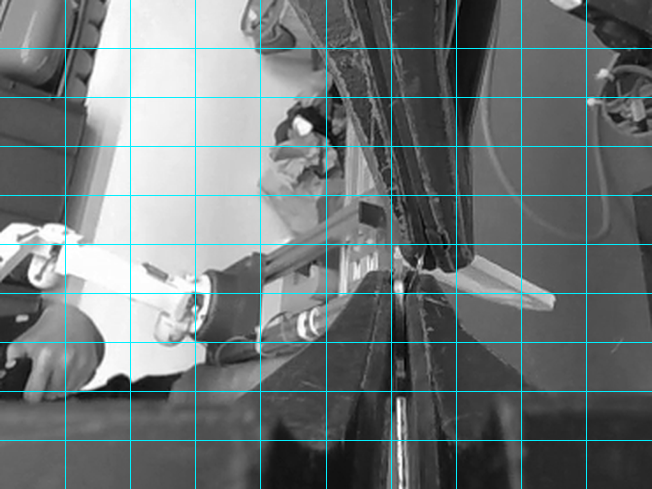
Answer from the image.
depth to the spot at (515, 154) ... 68 cm
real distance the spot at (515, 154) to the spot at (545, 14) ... 15 cm
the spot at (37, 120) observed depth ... 228 cm
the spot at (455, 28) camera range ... 14 cm
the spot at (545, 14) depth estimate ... 68 cm
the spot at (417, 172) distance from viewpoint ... 12 cm
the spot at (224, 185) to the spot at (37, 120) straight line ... 68 cm
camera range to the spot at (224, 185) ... 268 cm
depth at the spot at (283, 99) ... 295 cm
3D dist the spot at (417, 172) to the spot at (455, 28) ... 4 cm
